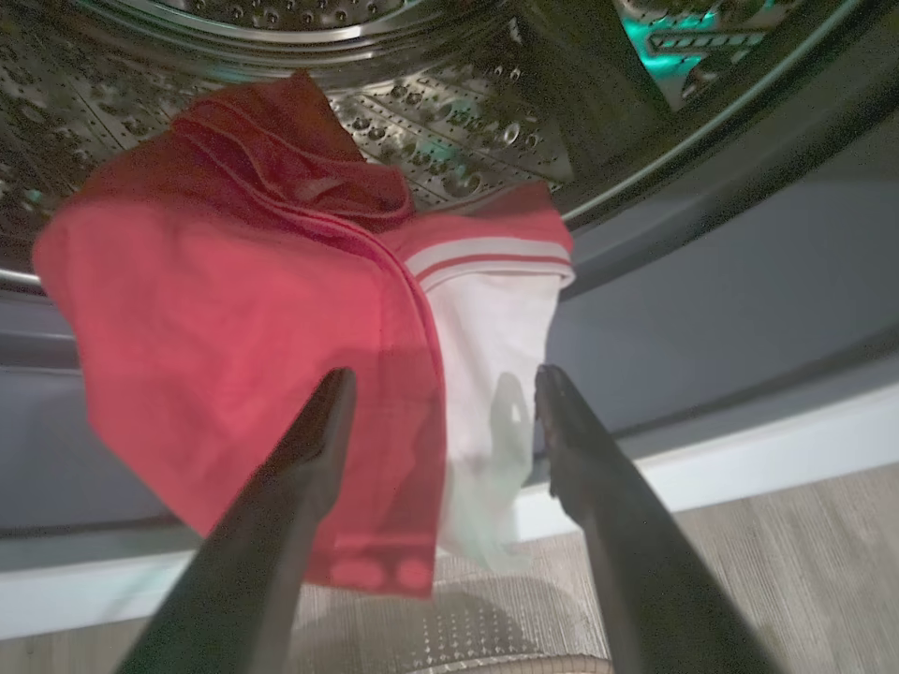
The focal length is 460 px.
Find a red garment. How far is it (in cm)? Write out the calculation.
Pixel: (229, 241)
Edge pixels: (55, 218), (442, 387)
Apparent span = √((442 − 55)² + (387 − 218)²) = 422 px
Physical span ≈ 11.9 cm
Distance from the camera = focal length × physical span ÷ apparent span = 460 × 11.9 ÷ 422 = 13.0 cm
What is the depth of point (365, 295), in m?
0.15
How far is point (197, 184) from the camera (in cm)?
15.5
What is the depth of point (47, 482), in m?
0.12
